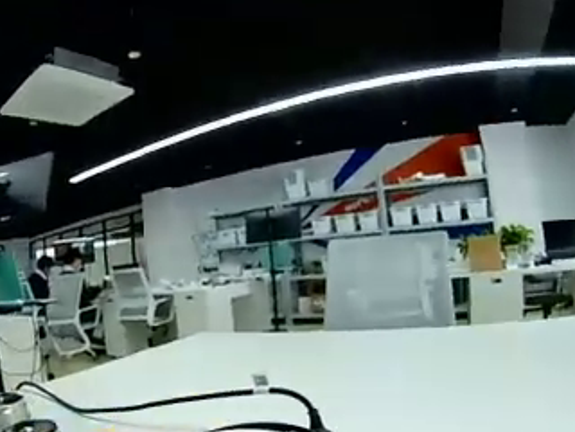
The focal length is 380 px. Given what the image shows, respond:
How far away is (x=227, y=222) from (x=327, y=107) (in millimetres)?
2316

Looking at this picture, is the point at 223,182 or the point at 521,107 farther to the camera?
the point at 223,182

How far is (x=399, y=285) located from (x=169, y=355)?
0.771 metres

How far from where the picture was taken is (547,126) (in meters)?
4.236

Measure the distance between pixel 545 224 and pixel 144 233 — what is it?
5.159m

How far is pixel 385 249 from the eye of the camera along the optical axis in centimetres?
126.5

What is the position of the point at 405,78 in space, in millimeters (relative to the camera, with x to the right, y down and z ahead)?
(1121, -1332, 3333)

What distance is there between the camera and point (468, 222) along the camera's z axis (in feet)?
14.275

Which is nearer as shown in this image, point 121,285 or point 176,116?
point 121,285

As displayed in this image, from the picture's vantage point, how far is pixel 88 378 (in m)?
0.573

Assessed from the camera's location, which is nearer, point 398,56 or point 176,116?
point 398,56

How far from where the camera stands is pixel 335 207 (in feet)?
17.671

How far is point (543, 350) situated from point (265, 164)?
217.90 inches

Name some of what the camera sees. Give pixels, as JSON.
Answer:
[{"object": "black cable", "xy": [205, 396]}]

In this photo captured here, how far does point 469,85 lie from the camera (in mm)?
4097

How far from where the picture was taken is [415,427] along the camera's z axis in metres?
0.326

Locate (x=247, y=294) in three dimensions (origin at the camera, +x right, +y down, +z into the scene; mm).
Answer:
(-422, 817, 3897)

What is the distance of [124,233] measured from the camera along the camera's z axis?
17.703 feet
